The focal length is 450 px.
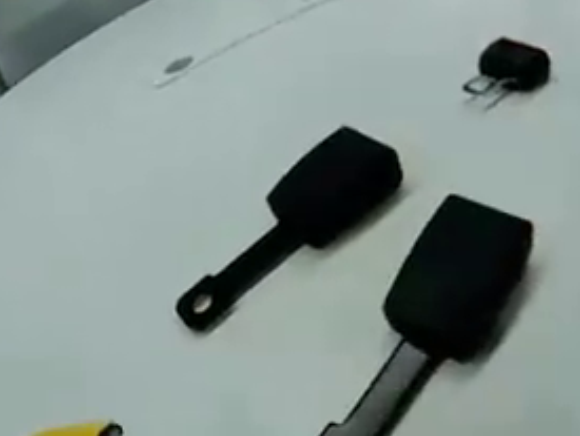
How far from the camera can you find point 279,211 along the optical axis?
0.262 m

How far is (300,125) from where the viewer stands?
0.356 meters

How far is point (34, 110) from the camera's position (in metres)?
0.604

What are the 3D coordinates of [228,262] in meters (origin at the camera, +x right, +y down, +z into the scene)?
(-0.038, 0.027, 0.276)

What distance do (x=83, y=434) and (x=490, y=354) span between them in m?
0.174

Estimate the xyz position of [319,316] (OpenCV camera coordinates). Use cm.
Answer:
(1.5, 5.2, 23.1)

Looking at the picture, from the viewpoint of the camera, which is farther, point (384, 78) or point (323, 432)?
point (384, 78)

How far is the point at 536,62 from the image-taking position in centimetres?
30.5

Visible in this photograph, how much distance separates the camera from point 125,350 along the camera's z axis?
25.1 cm

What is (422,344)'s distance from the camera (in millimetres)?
191

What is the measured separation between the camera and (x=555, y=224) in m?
0.224

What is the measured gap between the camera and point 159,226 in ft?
1.046

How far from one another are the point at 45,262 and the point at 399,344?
0.290 meters

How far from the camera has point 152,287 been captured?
11.02 inches

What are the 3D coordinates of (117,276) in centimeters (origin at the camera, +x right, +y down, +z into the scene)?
(-12.2, 4.0, 29.6)

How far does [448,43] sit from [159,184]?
0.979 ft

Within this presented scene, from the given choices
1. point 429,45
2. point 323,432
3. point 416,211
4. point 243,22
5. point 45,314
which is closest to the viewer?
point 323,432

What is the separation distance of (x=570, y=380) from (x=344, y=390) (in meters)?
0.106

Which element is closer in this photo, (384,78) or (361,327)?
(361,327)

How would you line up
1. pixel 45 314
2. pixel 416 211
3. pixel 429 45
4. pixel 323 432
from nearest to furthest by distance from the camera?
pixel 323 432 < pixel 416 211 < pixel 45 314 < pixel 429 45

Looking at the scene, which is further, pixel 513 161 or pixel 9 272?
pixel 9 272

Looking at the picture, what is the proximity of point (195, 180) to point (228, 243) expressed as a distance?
0.082 m

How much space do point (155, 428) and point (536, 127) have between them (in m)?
0.314
